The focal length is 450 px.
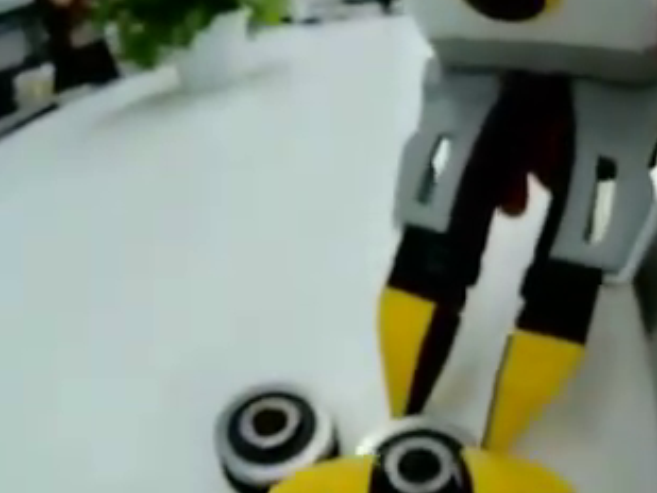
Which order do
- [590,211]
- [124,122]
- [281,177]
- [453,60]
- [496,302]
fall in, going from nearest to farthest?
[590,211] → [453,60] → [496,302] → [281,177] → [124,122]

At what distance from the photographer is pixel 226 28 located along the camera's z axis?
70.1 cm

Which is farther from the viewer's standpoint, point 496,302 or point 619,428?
point 496,302

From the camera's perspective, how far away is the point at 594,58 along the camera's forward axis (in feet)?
0.331

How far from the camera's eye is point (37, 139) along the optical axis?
758 millimetres

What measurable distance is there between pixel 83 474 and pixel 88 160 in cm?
47.5

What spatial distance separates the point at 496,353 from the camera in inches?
6.91

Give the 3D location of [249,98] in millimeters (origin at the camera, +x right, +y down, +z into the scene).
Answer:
(-121, -215, 637)

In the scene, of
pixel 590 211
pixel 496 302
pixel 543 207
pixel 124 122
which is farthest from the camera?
pixel 124 122

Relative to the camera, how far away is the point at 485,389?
0.161m

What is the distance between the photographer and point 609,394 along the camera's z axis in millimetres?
144

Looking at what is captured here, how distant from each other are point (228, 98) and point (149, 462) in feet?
1.964

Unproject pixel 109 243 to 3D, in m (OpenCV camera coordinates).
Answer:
(-0.167, -0.002, 0.315)

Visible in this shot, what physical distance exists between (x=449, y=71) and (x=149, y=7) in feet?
2.258

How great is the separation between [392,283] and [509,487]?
0.253 feet

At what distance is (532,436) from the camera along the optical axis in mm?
138

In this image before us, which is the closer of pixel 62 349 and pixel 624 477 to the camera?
pixel 624 477

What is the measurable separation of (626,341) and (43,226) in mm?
457

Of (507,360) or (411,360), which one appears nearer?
(507,360)

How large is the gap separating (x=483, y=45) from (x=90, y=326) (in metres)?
0.240

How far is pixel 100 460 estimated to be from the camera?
15.7cm

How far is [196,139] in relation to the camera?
499 mm

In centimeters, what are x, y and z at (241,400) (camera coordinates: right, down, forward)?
(-3.2, 5.4, 15.1)
